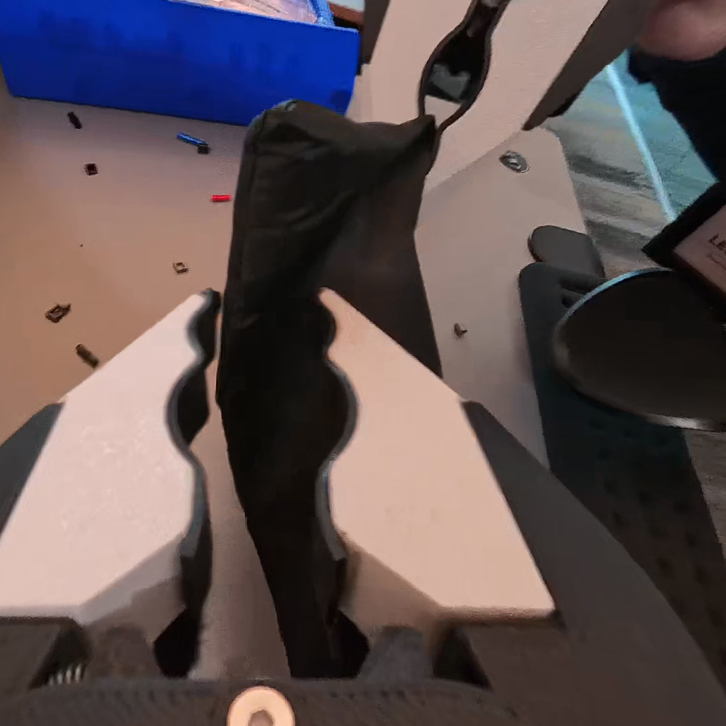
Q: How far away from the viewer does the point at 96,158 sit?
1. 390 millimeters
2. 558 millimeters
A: 1
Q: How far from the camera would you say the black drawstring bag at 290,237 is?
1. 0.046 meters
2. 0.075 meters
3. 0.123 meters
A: 3
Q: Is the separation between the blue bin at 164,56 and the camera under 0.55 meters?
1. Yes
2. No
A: 1
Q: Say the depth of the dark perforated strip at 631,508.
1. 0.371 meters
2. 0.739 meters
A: 1
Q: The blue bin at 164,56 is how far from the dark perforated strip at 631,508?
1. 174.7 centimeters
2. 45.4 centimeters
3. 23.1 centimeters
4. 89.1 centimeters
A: 2
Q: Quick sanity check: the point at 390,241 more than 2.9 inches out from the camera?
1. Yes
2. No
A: 1
